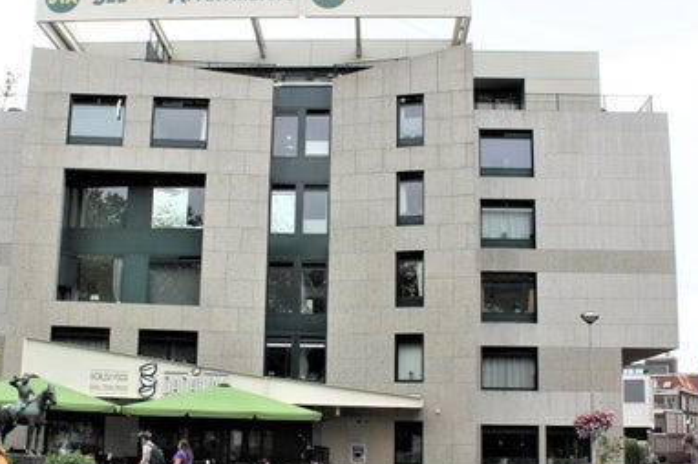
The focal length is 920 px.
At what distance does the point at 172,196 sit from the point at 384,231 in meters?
8.79

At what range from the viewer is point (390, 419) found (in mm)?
34275

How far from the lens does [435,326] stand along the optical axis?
34560 millimetres

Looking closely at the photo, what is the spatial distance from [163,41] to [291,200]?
980 cm

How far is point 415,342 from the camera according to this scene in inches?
1385

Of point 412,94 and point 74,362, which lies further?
point 412,94

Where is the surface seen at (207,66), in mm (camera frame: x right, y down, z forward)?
(-6350, -7403, 41374)

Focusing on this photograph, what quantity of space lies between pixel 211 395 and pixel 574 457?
1566 cm

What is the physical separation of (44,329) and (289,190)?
1100 centimetres

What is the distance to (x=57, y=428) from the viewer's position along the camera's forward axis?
33.4m

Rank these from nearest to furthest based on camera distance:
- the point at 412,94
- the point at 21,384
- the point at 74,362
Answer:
the point at 21,384
the point at 74,362
the point at 412,94

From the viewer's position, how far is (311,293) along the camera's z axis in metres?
36.2

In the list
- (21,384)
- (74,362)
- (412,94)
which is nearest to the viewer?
(21,384)

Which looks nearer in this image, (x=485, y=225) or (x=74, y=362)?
(x=74, y=362)

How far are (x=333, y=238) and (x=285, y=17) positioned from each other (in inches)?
368

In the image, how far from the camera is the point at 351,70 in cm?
4049

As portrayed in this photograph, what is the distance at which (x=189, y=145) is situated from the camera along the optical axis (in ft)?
121

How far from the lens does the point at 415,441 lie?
34352 millimetres

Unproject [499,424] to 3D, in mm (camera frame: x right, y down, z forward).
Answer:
(5933, 7599, 36410)

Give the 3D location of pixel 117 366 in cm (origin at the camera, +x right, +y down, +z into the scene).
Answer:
(-792, 460, 3113)

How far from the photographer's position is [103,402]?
1154 inches

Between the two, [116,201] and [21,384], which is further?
[116,201]

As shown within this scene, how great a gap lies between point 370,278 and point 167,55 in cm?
1442
